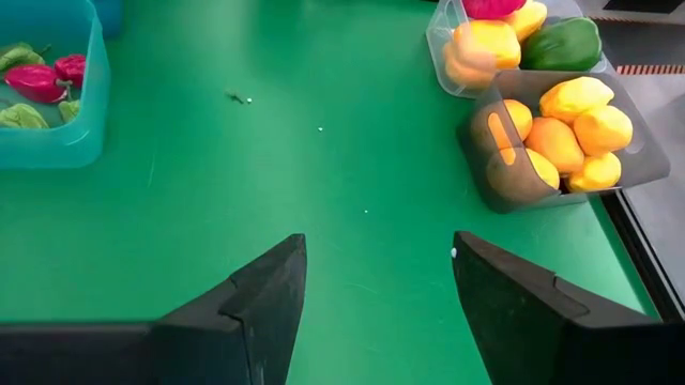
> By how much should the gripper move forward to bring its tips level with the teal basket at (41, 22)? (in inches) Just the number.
8.5
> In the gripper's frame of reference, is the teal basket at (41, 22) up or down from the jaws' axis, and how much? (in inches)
3.4 up
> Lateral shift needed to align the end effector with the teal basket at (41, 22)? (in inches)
10.2 left
